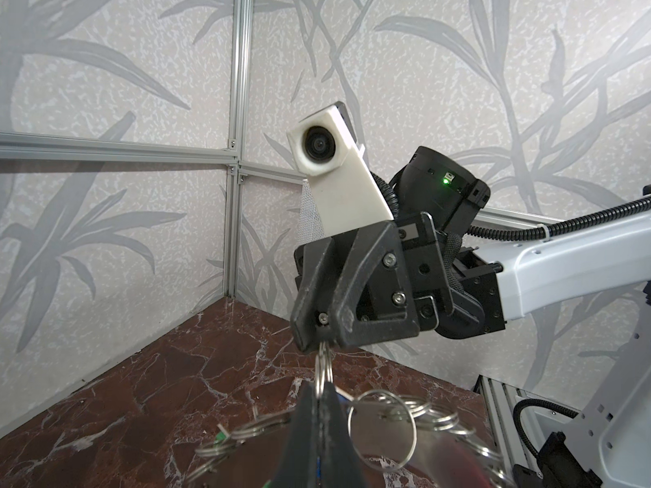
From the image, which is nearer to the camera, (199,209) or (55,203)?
(55,203)

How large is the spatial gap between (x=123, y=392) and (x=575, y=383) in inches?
36.02

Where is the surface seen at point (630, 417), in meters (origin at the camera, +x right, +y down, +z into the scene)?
(0.310, 0.165, 0.287)

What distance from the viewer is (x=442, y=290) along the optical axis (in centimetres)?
17.7

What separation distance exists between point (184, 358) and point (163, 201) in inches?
12.63

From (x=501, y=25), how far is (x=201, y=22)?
60.5 cm

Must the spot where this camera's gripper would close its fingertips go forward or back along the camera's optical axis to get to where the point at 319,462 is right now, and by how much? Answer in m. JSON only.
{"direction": "back", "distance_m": 0.025}

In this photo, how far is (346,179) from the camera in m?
0.18

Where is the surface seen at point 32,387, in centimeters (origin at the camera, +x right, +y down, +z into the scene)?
(-48.2, 22.1, 43.9)

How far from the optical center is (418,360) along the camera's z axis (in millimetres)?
724

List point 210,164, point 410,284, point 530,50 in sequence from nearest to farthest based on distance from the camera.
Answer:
point 410,284, point 530,50, point 210,164

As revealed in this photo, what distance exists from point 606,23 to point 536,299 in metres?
0.54

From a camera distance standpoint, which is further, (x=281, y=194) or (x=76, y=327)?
(x=281, y=194)

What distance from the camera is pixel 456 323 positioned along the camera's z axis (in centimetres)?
23.8

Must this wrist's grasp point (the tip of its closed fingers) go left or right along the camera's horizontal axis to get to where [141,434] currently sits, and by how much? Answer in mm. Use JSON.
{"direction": "left", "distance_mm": 285}

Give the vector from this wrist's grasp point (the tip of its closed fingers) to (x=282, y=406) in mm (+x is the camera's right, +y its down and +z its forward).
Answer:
(-77, 232, 417)

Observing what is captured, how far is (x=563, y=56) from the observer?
1.653 feet

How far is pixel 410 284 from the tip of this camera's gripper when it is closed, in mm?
108

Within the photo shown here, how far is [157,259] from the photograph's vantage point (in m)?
0.62

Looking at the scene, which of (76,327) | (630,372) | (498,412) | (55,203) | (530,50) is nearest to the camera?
(630,372)

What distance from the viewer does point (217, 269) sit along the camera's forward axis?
82.2 centimetres

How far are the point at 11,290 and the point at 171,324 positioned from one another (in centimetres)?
31.5

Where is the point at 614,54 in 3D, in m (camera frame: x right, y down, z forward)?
(0.495, -0.304, 0.481)

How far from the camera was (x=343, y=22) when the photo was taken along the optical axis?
0.61 meters

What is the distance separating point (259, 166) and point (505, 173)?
1.890ft

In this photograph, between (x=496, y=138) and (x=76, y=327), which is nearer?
(x=76, y=327)

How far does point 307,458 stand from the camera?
0.06 m
